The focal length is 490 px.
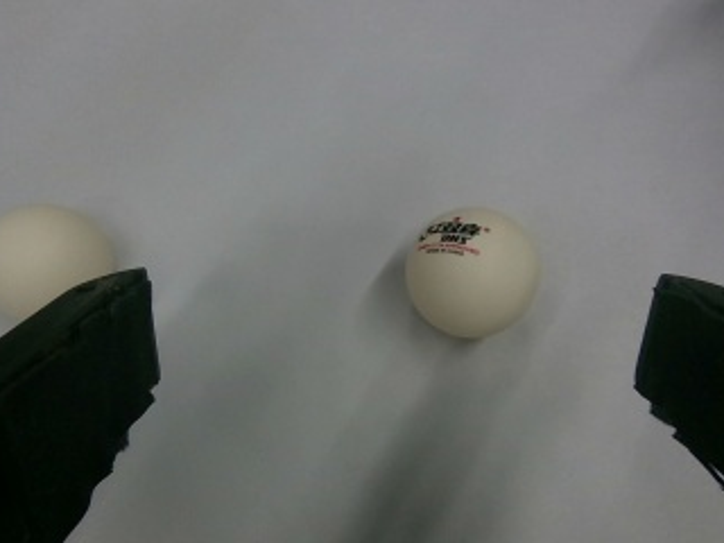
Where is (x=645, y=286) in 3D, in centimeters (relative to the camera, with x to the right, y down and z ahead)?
(9.9, 0.5, 17.3)

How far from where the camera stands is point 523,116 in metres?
0.204

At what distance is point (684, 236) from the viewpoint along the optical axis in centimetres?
18.0

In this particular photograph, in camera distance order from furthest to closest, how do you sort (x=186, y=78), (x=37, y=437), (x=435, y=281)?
(x=186, y=78), (x=435, y=281), (x=37, y=437)

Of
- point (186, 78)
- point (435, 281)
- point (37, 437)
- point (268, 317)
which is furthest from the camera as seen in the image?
point (186, 78)

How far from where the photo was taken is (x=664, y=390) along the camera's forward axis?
8.1cm

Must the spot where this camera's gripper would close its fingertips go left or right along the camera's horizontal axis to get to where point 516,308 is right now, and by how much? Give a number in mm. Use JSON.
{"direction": "right", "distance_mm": 37}

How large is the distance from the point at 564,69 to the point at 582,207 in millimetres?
70

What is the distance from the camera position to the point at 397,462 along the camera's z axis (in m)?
0.151

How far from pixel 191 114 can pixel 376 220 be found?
9.6 cm

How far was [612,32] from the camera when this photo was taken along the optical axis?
22.3 centimetres

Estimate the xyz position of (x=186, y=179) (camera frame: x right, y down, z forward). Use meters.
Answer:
(-0.071, -0.037, 0.196)

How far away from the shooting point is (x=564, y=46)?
22.0 centimetres

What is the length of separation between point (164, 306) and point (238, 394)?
1.70 inches

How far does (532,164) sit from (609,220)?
0.117ft

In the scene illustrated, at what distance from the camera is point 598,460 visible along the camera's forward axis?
0.150m

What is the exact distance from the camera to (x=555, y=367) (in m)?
0.162

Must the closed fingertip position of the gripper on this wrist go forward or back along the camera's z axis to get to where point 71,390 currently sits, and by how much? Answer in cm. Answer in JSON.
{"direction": "back", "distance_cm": 4.8}

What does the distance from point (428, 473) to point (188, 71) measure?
195 mm

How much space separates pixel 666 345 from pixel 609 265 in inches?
4.10

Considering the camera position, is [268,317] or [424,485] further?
[268,317]

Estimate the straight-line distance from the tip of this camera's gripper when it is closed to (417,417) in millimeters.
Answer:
59

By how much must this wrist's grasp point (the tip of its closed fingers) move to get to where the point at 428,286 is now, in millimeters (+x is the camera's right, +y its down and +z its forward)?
(12, -3, 28)

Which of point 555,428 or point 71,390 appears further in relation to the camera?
point 555,428

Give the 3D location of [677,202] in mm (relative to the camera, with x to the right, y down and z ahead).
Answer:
(118, -26, 186)

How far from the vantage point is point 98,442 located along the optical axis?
2.77 inches
